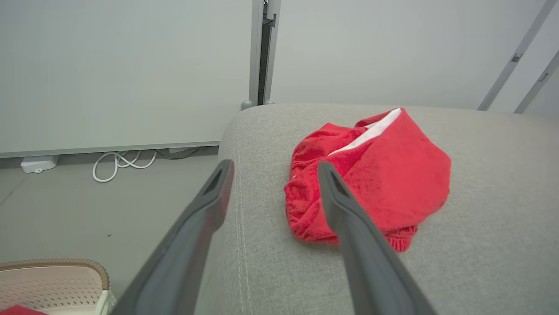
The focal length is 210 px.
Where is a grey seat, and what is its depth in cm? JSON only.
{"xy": [480, 259], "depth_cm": 19.6}
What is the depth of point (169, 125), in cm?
71.7
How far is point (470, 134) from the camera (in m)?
0.408
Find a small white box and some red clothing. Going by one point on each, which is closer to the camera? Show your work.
Small white box: at (47, 160), depth ≈ 69.5 cm
Red clothing: at (391, 164), depth ≈ 19.2 cm
Comparison: 19.2 < 69.5
Closer: red clothing
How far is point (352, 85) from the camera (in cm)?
78.9
